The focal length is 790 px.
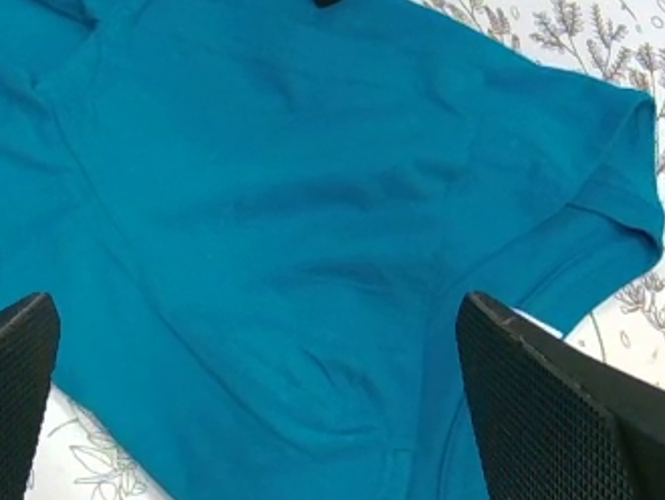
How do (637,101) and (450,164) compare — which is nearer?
(450,164)

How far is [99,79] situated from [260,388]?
0.484 feet

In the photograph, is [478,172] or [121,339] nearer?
[121,339]

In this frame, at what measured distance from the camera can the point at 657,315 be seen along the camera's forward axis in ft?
1.161

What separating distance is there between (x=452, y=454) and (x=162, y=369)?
0.115 meters

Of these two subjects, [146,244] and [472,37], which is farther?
[472,37]

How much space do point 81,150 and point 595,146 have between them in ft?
0.730

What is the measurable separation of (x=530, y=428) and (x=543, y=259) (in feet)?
0.773

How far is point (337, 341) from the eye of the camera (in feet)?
1.021

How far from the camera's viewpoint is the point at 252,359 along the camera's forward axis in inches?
11.83

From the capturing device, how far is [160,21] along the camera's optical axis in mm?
343

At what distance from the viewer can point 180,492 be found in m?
0.282

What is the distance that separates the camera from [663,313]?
0.355 m

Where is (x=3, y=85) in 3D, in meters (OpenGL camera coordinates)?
(-0.140, 0.070, -0.323)

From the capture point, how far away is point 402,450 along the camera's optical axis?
0.304m

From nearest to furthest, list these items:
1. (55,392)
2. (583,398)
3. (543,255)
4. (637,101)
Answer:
(583,398), (55,392), (543,255), (637,101)

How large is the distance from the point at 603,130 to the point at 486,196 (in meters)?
0.066

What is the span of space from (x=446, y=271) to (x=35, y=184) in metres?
0.171

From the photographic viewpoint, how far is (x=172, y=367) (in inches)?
11.60

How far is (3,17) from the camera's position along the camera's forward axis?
33.3 centimetres

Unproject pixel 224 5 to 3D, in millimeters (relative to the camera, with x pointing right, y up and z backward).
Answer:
(-49, 111, -352)

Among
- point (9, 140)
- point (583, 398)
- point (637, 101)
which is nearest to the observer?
point (583, 398)

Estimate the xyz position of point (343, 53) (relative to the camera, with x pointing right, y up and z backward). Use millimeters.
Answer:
(5, 87, -350)
